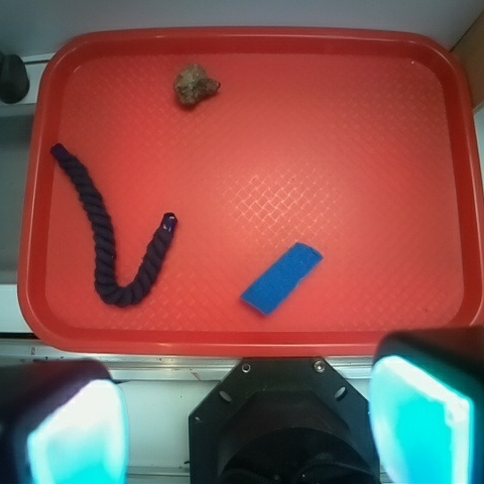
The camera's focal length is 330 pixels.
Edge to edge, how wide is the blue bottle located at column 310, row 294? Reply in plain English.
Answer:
No blue bottle in view, so I can't say.
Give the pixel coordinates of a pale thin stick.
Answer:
I don't see any pale thin stick in this image.
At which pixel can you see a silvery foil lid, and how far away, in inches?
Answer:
There isn't a silvery foil lid in this view.
